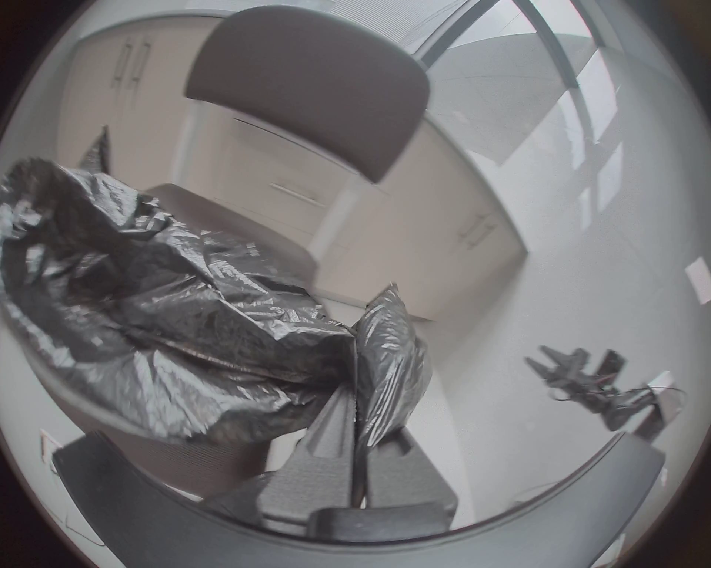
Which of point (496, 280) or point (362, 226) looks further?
point (496, 280)

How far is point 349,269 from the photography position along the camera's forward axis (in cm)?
71.7

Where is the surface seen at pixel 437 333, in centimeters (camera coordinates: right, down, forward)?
(50.6, 30.9, 112.4)

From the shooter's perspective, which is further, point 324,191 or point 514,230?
point 514,230

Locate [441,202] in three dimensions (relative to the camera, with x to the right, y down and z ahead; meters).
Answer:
(0.271, -0.260, 0.546)

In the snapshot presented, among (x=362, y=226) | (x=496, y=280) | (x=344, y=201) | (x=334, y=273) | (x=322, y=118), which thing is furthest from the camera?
(x=496, y=280)

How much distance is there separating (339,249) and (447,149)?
1.469ft

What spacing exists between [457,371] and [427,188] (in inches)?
37.29

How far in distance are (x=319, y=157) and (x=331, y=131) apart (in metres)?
0.218

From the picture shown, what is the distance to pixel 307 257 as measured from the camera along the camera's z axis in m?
0.346

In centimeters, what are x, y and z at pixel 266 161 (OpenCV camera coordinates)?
(-21.8, -30.1, 39.2)

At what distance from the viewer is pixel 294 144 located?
0.377 m

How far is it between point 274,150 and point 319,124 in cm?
23.2

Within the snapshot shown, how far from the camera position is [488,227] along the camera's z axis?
2.100 ft

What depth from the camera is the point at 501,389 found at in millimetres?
705

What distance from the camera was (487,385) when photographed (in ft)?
2.533

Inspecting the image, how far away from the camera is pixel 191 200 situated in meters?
0.255

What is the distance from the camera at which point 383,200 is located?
0.524 m

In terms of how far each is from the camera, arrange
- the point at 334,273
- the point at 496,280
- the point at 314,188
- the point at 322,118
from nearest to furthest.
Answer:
the point at 322,118 < the point at 314,188 < the point at 334,273 < the point at 496,280

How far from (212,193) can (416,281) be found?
2.661 feet

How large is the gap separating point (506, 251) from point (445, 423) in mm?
923

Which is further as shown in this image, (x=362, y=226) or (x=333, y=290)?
(x=333, y=290)

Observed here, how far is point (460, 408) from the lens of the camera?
0.838m
